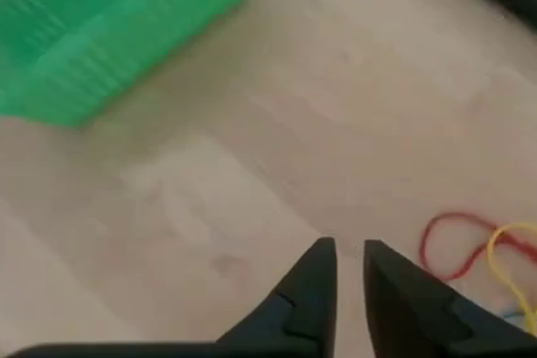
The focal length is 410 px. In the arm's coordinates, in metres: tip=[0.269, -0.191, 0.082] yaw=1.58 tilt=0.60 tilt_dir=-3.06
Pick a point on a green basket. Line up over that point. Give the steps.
Green basket: at (70, 17)
Where the gripper would land: (345, 267)
Gap right in the picture ≈ -0.150 m
Gap up in the picture ≈ 0.135 m
Picture right, in the arm's axes = (cos(yaw), sin(yaw)) = (cos(1.58), sin(1.58)) = (-0.009, 1.000)
Picture up, in the arm's axes = (-sin(yaw), cos(yaw)) = (-1.000, -0.009)
Move = gap right * picture right + gap up * picture up = -0.150 * (-0.009, 1.000) + 0.135 * (-1.000, -0.009) = (-0.134, -0.151) m
New position = tip + move = (0.269, -0.191) + (-0.134, -0.151) = (0.135, -0.342) m
Length of the move = sqrt((-0.134)^2 + (-0.151)^2) = 0.202 m
Lined up to begin with (within 0.02 m)? 0.202 >= 0.02, so no
